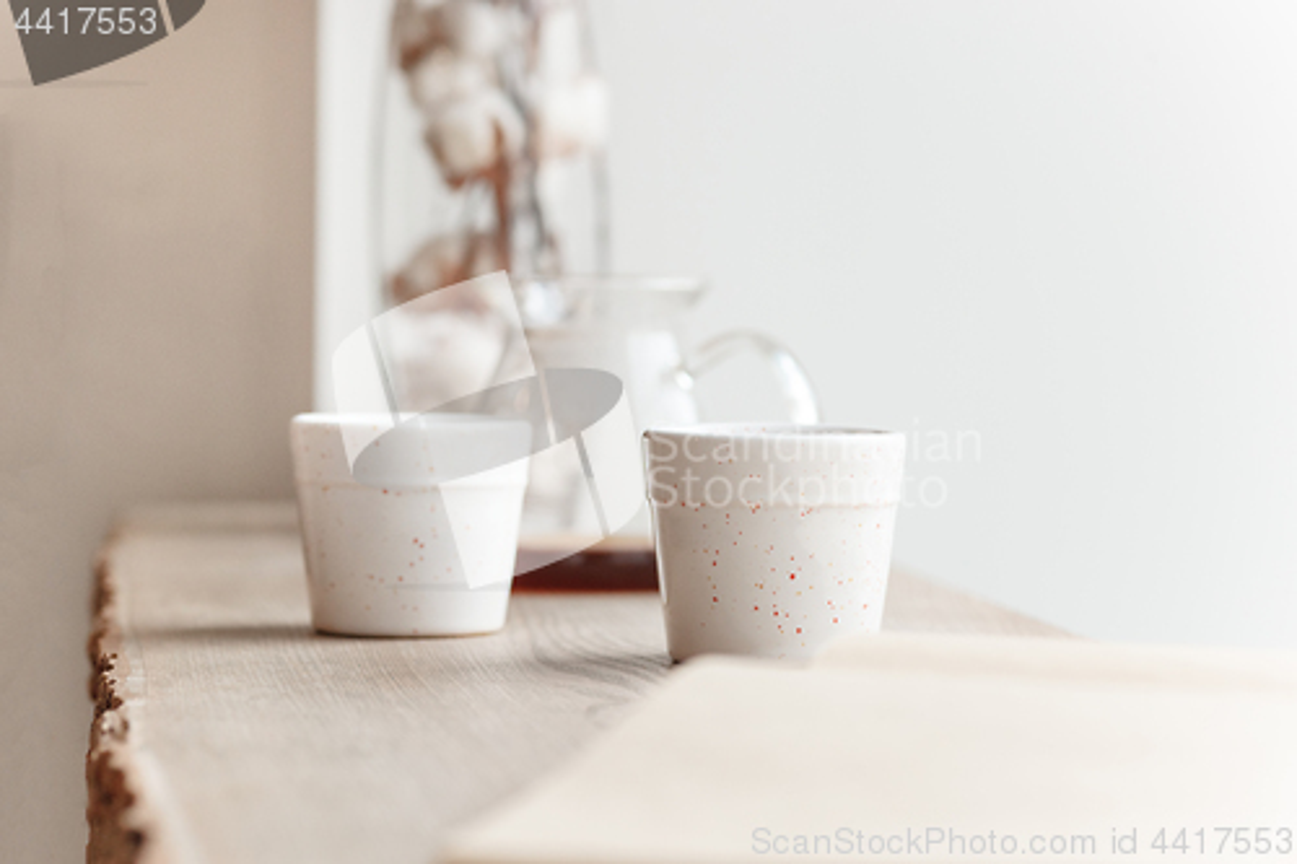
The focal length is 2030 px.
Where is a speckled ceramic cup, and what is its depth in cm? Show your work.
Location: (771, 533)
Endpoints: (660, 572), (901, 489)
Size in pixels = sqrt((901 - 660)^2 + (572 - 489)^2) = 255 px
Physical size: about 8.3 cm
Distance = focal length * physical size / size in pixels = 2030 * 8.3 / 255 = 66.1 cm
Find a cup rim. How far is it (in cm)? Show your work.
Location: (400, 419)
Endpoints: (294, 419), (527, 424)
Size in pixels = sqrt((527 - 294)^2 + (424 - 419)^2) = 233 px
Physical size: about 8.5 cm
Distance = focal length * physical size / size in pixels = 2030 * 8.5 / 233 = 74.1 cm
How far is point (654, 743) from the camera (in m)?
0.494
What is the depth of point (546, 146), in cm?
105.1
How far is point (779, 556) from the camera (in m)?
0.660
